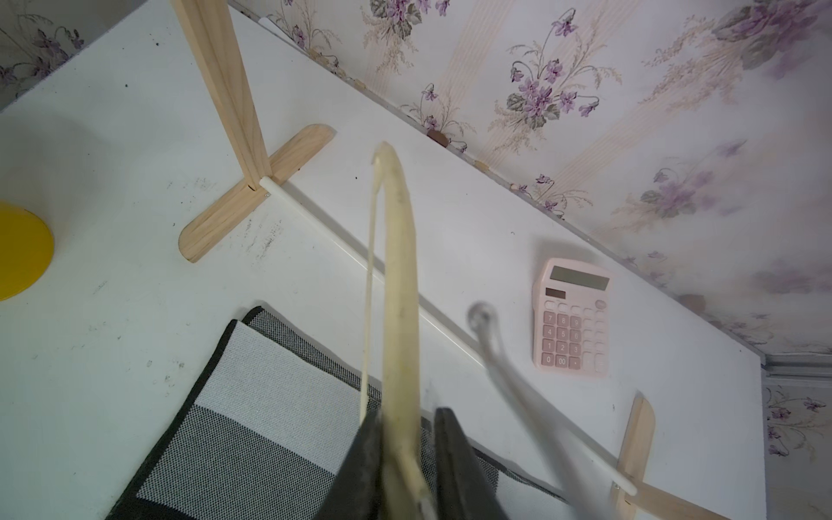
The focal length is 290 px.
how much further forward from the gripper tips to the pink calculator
28 centimeters
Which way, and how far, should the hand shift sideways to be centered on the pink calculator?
Right 23 centimeters
